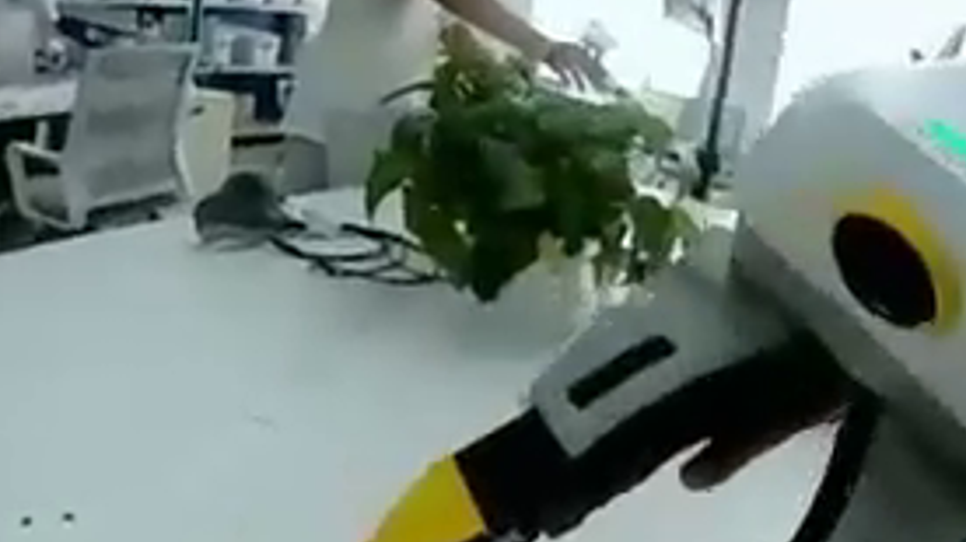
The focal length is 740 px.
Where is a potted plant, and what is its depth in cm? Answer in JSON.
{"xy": [516, 176], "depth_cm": 72.4}
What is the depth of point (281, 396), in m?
0.68
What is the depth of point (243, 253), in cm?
102.9
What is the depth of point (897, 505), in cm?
13.3
